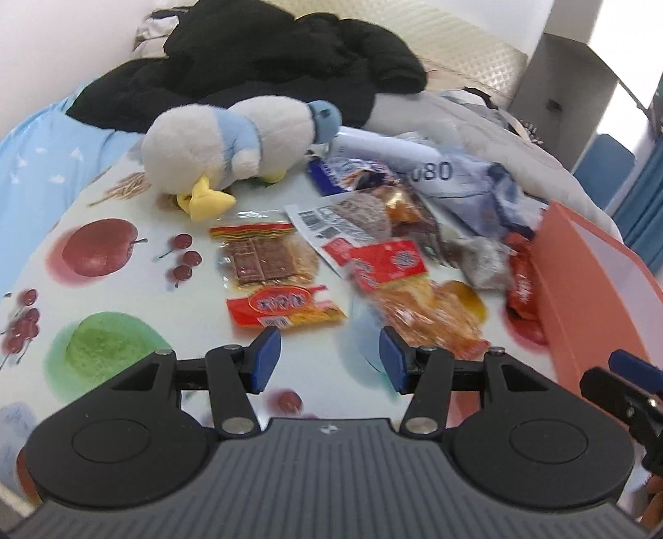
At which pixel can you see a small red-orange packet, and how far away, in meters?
(286, 310), 0.261 meters

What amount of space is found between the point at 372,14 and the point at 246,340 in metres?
1.868

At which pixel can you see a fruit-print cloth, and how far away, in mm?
[124,291], 221 mm

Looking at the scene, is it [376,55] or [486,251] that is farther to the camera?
[376,55]

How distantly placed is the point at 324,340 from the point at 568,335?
0.291m

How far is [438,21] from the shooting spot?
1302 millimetres

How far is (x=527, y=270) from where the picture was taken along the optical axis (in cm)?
36.2

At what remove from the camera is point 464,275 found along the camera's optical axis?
371mm

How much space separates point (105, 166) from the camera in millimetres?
326

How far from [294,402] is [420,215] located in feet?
0.851

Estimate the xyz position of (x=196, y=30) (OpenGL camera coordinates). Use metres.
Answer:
(-0.262, 0.458, -0.422)

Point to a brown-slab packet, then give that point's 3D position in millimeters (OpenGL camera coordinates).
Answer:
(265,258), at (-64, 11, -299)

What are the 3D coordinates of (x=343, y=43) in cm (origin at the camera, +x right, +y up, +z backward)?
(2.9, 56.4, -62.5)

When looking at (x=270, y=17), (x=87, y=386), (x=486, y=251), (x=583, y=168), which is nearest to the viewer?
(x=87, y=386)

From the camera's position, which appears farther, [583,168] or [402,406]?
[583,168]

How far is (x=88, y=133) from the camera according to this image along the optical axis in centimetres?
36.3

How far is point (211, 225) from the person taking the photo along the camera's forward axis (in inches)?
12.24

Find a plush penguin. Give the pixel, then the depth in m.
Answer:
(232, 141), 0.277 m

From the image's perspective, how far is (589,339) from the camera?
9.80 inches

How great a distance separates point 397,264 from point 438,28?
1810 millimetres

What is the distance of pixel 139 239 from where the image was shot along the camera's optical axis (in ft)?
0.870
